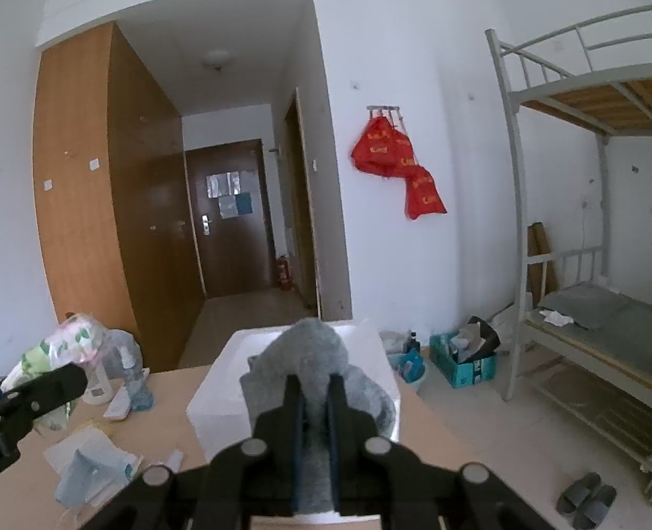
- point (x=261, y=241) depth estimate: 4.18 m.
- distance camera to point (x=373, y=519): 0.25 m.
- point (x=67, y=291) distance from viewpoint: 1.47 m.
- point (x=152, y=171) depth (from camera): 2.30 m.
- range to point (x=261, y=58): 2.54 m.
- farthest of point (x=276, y=265) and point (x=534, y=155): Point (x=276, y=265).
